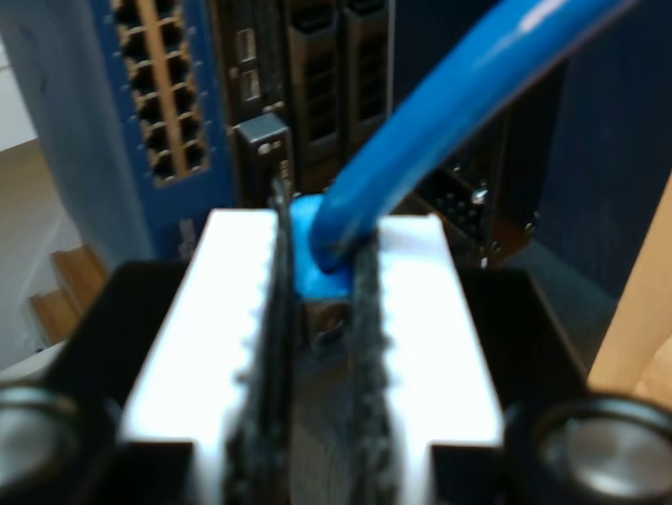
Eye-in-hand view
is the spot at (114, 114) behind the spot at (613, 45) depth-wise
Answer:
No
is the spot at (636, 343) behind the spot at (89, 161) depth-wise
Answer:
Yes
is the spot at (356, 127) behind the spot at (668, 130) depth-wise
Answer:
No
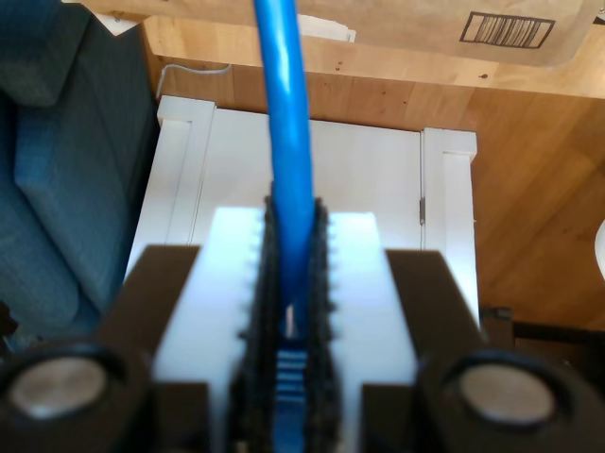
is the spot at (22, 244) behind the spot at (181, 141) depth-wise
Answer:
No
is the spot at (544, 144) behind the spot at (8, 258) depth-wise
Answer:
Yes
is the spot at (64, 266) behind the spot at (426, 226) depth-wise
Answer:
No
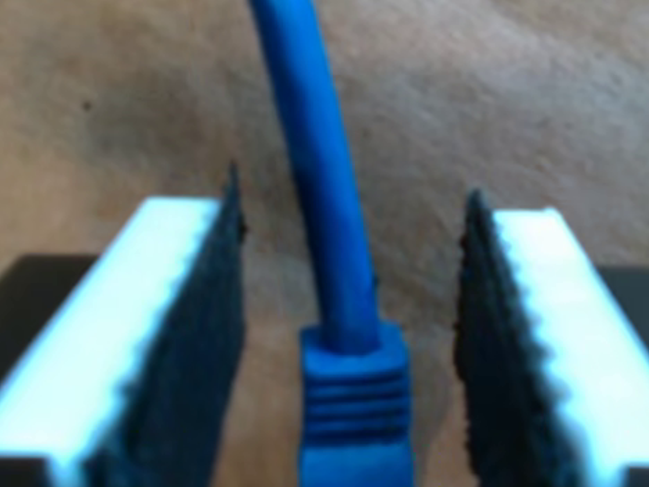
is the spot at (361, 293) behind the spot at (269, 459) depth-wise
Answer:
No
